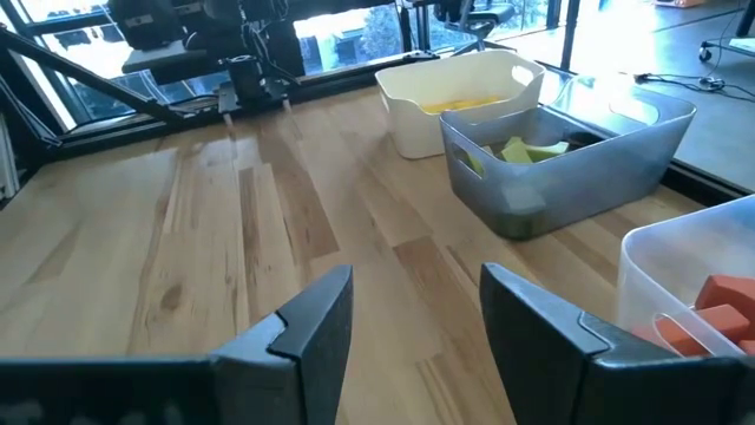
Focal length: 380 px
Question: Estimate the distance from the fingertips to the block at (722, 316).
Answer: 21.5 centimeters

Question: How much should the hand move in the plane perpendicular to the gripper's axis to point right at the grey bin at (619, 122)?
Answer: 23.8 centimeters right, 0.6 centimeters up

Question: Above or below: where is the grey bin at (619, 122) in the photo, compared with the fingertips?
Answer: above

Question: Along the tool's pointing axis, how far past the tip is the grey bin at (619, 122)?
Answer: 31.8 centimeters

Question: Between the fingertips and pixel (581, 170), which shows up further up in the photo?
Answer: pixel (581, 170)

